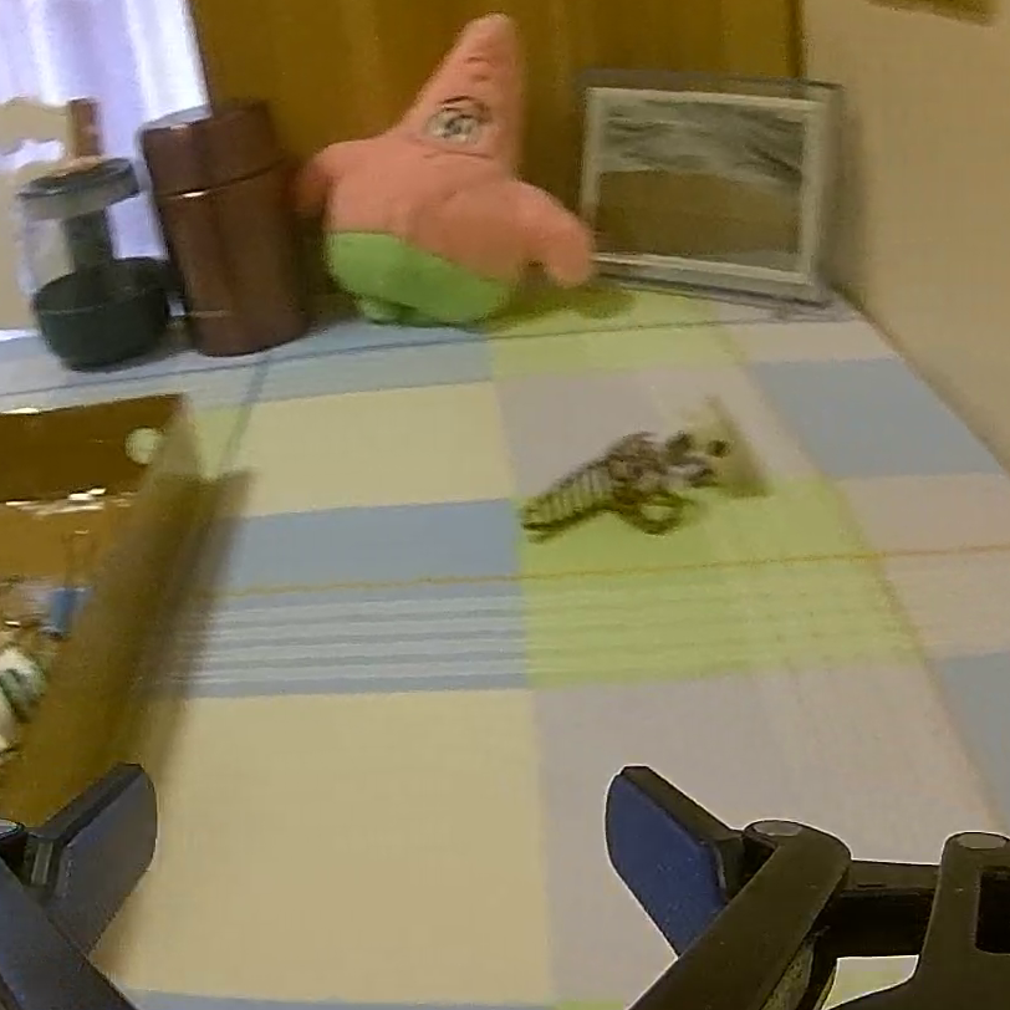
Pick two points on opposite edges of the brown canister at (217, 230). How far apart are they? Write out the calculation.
Actual size ≈ 10.0 cm
Edge pixels: (166, 244), (292, 212)
Size in the image = √((292 − 166)² + (244 − 212)²) = 130 px
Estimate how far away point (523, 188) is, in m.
0.637
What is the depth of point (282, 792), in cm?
34.8
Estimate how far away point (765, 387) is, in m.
0.552
